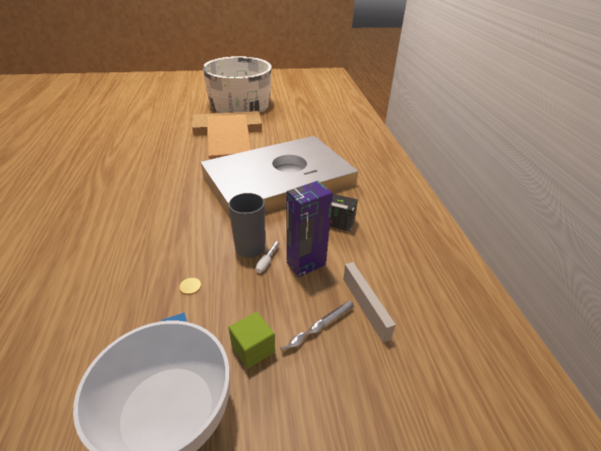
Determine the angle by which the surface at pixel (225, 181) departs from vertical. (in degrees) 90
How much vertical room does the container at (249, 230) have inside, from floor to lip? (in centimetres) 6.1
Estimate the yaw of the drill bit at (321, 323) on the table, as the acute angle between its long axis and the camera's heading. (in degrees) 50
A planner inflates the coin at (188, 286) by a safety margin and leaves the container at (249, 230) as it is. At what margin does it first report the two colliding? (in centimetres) 5.8
